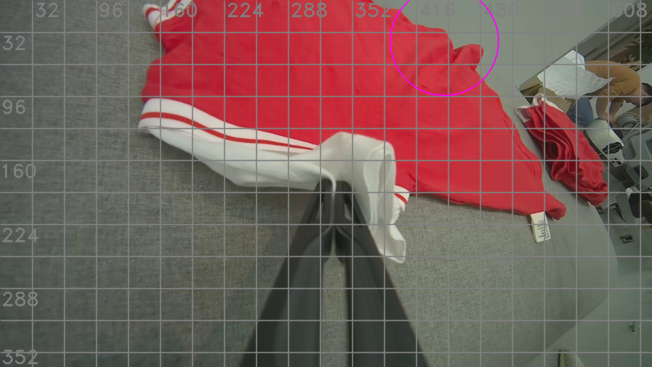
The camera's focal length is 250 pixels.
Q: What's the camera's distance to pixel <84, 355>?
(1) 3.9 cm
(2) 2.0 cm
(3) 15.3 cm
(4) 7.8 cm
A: (4)
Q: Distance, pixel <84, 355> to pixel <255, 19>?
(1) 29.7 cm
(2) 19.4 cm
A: (2)
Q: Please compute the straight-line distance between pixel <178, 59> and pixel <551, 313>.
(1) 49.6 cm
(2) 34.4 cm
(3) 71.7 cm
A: (2)
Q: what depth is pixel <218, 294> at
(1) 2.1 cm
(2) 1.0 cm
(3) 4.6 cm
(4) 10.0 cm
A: (4)
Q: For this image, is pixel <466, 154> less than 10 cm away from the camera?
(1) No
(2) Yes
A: (1)
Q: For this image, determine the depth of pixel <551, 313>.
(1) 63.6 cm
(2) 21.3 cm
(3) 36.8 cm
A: (2)
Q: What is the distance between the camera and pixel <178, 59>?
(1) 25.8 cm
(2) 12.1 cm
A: (2)
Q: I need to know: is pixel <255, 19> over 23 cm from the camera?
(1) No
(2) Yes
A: (1)
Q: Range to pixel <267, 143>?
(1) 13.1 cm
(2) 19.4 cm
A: (1)
